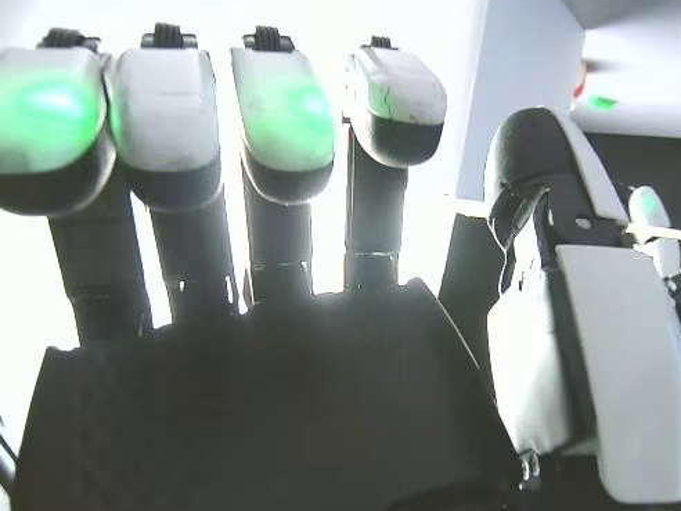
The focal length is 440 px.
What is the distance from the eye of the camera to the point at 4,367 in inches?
14.23

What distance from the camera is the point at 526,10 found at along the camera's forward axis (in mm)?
299

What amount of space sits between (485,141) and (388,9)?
4.74 inches

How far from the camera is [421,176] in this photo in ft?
1.009

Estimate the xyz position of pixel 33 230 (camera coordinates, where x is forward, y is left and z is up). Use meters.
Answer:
(0.356, 0.238, 0.019)

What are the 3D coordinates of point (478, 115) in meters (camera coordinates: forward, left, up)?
(0.293, -0.093, 0.095)

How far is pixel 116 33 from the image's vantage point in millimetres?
362

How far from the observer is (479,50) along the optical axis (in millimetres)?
276

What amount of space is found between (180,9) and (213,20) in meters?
0.029

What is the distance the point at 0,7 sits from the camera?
0.324m

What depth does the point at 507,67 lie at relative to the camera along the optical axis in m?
0.301

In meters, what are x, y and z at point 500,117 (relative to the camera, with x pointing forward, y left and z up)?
(0.311, -0.115, 0.100)

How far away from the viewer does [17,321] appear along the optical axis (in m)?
0.362

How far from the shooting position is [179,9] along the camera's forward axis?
38.1 cm
